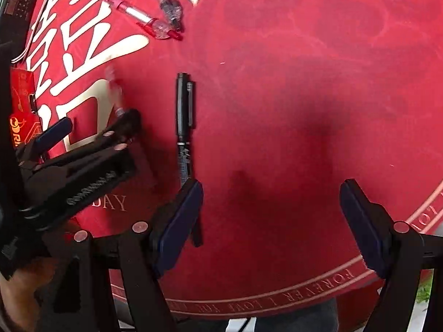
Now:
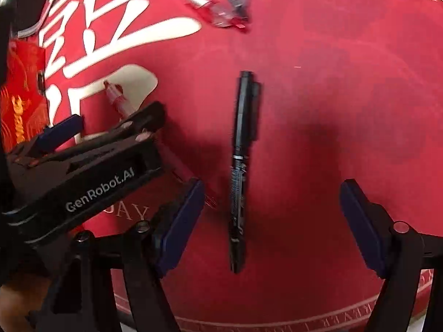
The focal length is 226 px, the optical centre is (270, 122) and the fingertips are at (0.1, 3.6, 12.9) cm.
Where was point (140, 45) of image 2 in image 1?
[106, 61]
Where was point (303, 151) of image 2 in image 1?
[233, 134]
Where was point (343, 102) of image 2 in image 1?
[262, 86]
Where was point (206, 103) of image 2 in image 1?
[157, 104]
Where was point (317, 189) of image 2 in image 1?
[250, 165]
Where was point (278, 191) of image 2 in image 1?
[219, 170]
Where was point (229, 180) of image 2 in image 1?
[178, 164]
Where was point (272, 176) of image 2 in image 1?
[212, 157]
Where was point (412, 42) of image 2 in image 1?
[332, 22]
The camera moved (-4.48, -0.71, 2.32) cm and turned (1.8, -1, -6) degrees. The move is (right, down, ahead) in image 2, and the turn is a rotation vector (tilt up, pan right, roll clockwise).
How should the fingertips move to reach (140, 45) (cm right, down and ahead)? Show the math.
Match in image 1: (106, 61)
Lens distortion: too large to triangulate
Estimated depth ≈ 15.2 cm
Right of the camera ≈ -10.5 cm
Down from the camera ≈ -6.2 cm
Offset = (right, down, depth) - fingertips = (-10.5, -6.2, 15.2) - (0.1, 3.6, 12.9) = (-10.6, -9.8, 2.3) cm
Would closing now pinch that exact spot? no
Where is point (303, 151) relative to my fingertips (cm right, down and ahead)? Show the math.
Match in image 1: (233, 134)
Lens distortion: small
Corrected for the turn = (233, 134) rotated by (-1.8, 1, 6) degrees = (236, 137)
Disparity in x = 236 - 303 = -67 px
Pixels from centre = 236 - 270 = -34 px
Depth = (focal length × move right - pixels from centre × move ahead) / disparity = (226 × (-4.48) - (-34) × 2.32) / (-67) = (-1012.48 - (-78.88)) / (-67) = -933.6 / (-67) = 13.9 cm
Right of the camera = (x - centre x) × depth / focal length = (303 - 270) × 13.9 / 226 = 2.0 cm
Down from the camera = (y - centre y) × depth / focal length = (151 - 122) × 13.9 / 226 = 1.8 cm
Offset = (right, down, depth) - fingertips = (2.0, 1.8, 13.9) - (0.1, 3.6, 12.9) = (1.9, -1.8, 1.0) cm
Would closing now pinch that exact spot? maybe
